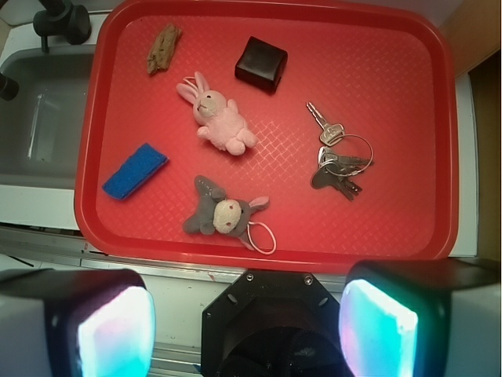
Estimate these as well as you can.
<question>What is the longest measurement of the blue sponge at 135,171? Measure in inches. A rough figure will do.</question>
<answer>3 inches</answer>
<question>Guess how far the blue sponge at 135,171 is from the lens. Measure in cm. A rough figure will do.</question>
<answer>27 centimetres</answer>
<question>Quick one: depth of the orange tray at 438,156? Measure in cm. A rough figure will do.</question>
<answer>28 centimetres</answer>
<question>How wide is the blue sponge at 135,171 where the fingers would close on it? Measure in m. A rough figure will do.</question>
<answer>0.03 metres</answer>
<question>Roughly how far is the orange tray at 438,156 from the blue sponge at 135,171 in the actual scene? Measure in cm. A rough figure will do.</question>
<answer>33 centimetres</answer>
